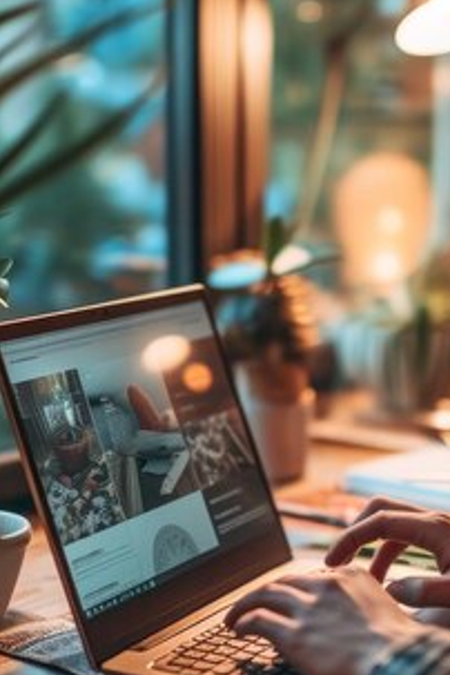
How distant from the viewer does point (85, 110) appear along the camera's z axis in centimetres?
293

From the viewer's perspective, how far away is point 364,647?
1.06 meters

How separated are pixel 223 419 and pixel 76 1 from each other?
5.13ft

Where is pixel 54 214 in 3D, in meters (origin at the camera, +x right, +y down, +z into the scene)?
(-0.32, -0.23, 2.66)

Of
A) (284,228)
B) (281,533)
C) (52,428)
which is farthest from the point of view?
(284,228)

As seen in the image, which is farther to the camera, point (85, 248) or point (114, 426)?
point (85, 248)

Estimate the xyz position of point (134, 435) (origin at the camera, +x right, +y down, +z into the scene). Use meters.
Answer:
(-0.08, 0.09, 1.27)

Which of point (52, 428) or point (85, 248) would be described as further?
point (85, 248)

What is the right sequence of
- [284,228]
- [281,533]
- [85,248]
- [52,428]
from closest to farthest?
[52,428]
[281,533]
[284,228]
[85,248]

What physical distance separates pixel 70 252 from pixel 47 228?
0.08 metres

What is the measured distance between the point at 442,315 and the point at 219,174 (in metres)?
0.47

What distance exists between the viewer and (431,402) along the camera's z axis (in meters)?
2.21

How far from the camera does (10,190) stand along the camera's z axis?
103cm

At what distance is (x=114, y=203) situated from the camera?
2.65 metres

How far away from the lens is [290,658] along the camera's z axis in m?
1.09

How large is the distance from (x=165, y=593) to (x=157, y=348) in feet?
0.78

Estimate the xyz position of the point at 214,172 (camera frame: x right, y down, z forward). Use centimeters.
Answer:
(-1, -24, 201)

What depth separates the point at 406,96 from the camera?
9.24 ft

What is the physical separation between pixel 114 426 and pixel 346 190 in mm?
1463

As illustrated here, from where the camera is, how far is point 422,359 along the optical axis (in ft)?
7.15

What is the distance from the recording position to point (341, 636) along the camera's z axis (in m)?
1.08

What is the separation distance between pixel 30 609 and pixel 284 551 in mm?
264

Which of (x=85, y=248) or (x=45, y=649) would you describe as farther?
(x=85, y=248)
